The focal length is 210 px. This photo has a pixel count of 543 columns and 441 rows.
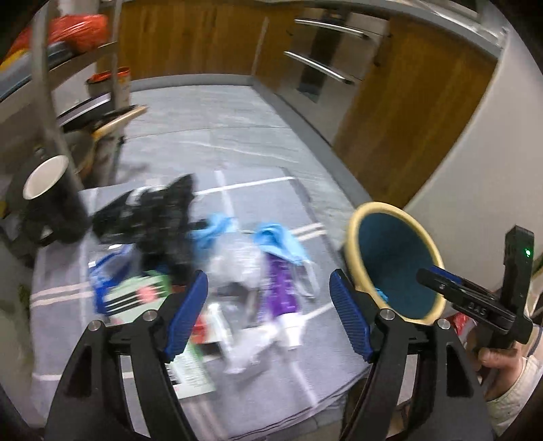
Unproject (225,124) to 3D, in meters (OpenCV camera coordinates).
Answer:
(-0.218, -0.491, 0.946)

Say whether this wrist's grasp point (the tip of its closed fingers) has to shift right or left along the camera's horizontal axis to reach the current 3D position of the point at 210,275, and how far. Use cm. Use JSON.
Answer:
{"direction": "left", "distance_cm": 5.9}

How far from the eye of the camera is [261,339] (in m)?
0.185

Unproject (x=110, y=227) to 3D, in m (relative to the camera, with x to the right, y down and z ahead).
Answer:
(-0.163, 0.005, 0.169)

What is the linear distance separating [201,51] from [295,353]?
1668mm

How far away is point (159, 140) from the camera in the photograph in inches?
30.11

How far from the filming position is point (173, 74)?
3.643 feet

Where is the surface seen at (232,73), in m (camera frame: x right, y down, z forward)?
(-0.277, -1.143, 1.288)

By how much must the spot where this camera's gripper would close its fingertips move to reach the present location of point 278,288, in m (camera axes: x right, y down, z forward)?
(0.011, 0.037, 0.092)

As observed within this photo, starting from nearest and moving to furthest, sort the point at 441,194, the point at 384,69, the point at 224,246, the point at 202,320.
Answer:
1. the point at 202,320
2. the point at 224,246
3. the point at 441,194
4. the point at 384,69

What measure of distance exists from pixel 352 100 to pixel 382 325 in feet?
2.633

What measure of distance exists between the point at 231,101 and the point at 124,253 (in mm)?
1233

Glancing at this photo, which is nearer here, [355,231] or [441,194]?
[355,231]

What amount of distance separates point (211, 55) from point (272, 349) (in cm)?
166.4

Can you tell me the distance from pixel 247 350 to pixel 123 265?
182mm

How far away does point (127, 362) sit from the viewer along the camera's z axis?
0.158 meters

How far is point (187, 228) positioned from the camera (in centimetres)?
20.0

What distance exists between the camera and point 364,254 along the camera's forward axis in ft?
1.613

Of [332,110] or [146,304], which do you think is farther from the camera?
[332,110]

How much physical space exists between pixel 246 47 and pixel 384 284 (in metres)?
1.663

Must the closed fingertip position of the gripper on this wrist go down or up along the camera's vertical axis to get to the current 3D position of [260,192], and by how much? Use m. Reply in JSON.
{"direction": "up", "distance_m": 0.087}

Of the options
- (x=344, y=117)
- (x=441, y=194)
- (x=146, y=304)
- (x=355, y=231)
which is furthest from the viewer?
(x=344, y=117)

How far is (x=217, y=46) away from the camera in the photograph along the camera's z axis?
3.438ft

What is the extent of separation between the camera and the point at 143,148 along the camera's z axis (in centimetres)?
71.1

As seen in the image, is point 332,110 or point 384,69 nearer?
point 384,69

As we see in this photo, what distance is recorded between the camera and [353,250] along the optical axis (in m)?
0.290

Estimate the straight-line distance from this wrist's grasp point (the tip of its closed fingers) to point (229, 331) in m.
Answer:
0.098
